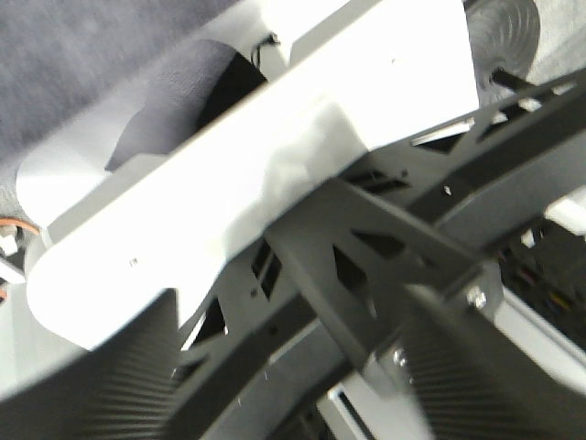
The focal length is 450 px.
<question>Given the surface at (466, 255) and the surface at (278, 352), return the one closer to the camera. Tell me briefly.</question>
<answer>The surface at (466, 255) sits closer.</answer>
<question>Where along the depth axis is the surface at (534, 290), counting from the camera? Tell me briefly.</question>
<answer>I'd say 14.0 inches.</answer>
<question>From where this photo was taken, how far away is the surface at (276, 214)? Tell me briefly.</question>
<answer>Roughly 16.6 inches.</answer>
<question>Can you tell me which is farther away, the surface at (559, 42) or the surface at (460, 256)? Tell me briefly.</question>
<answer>The surface at (559, 42), by depth.</answer>
